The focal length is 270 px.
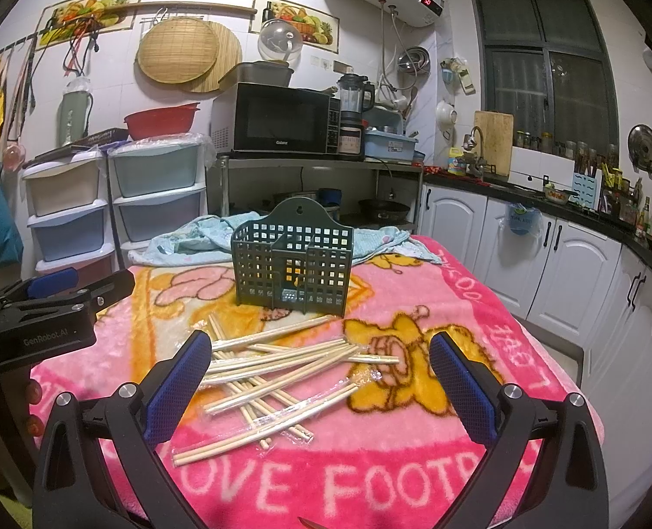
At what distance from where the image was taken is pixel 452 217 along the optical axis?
140.6 cm

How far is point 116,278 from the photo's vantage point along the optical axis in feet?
0.429

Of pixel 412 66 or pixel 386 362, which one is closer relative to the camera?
pixel 386 362

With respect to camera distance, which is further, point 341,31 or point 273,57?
point 341,31

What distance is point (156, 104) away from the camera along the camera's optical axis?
0.823 meters

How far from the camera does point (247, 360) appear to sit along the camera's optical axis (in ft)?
0.918

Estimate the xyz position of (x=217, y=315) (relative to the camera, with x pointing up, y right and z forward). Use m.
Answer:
(-0.078, -0.163, 0.373)

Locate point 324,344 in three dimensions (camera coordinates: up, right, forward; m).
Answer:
(-0.100, -0.001, 0.325)

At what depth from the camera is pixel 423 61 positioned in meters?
1.348

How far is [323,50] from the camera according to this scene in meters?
1.186

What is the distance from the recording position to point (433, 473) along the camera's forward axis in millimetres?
165

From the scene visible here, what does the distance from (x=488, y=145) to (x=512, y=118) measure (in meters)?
0.306

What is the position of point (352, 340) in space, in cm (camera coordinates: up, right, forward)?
(-10.2, 3.6, 34.6)

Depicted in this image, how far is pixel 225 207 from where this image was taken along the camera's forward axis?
0.840 metres

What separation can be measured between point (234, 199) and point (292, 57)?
826 millimetres

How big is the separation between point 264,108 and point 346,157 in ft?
1.493

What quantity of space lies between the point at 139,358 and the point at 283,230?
29.4 centimetres

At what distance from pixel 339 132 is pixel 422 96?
1.027 m

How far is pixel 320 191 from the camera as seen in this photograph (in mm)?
1292

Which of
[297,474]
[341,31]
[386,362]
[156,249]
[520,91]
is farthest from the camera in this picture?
[520,91]

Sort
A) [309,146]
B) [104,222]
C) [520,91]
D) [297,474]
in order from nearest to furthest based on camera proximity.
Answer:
[297,474], [104,222], [309,146], [520,91]

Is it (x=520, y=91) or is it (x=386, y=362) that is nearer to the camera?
(x=386, y=362)

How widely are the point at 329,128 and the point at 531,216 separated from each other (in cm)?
102.7
